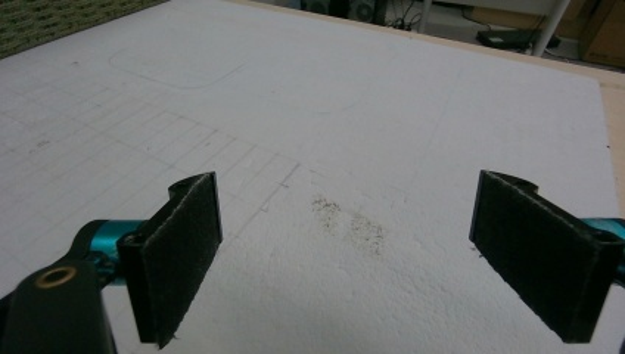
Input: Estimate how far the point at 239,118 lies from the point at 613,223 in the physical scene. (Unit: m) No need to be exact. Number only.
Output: 0.24
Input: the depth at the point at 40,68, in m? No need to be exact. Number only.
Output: 0.33
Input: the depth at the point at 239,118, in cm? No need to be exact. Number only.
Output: 27
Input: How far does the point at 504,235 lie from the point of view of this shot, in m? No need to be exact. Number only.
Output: 0.09
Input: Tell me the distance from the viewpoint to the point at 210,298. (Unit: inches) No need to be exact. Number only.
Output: 6
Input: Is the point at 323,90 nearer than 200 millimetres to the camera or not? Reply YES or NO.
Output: NO.
